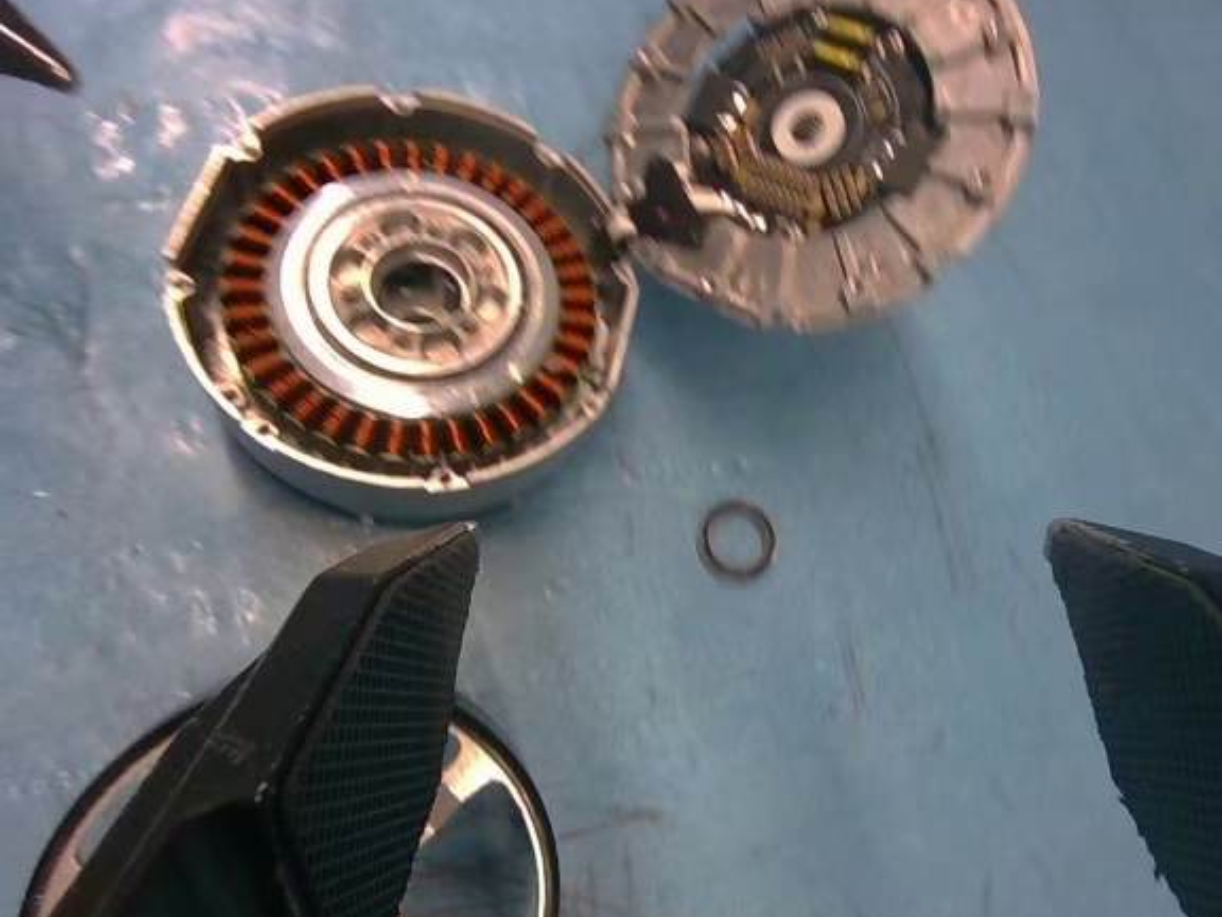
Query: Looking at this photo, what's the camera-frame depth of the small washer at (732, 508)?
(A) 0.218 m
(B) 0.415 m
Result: (A) 0.218 m
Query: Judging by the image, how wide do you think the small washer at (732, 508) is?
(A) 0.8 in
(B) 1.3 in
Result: (A) 0.8 in
